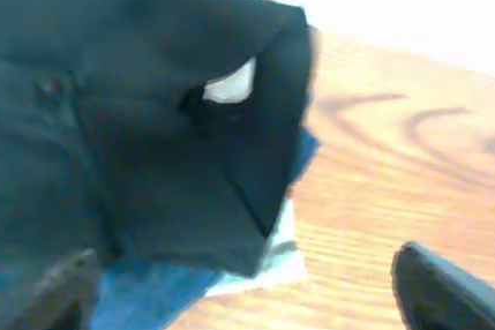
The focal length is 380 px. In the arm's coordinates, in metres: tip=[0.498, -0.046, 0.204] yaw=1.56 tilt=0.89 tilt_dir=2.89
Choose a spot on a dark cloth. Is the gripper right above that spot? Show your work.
Dark cloth: at (51, 135)
Going straight down, the gripper lands at: (174, 278)
Gap right in the picture: about -0.076 m
Gap up in the picture: about 0.067 m
Picture right, in the arm's axes = (cos(yaw), sin(yaw)) = (cos(1.56), sin(1.56)) = (0.011, 1.000)
Picture up, in the arm's axes = (-sin(yaw), cos(yaw)) = (-1.000, 0.011)
Move = gap right * picture right + gap up * picture up = -0.076 * (0.011, 1.000) + 0.067 * (-1.000, 0.011) = (-0.068, -0.075) m
Goal = tip + move = (0.498, -0.046) + (-0.068, -0.075) = (0.430, -0.121) m
Distance to move = sqrt((-0.068)^2 + (-0.075)^2) = 0.101 m
Lined up (within 0.02 m)? 0.101 >= 0.02, so no
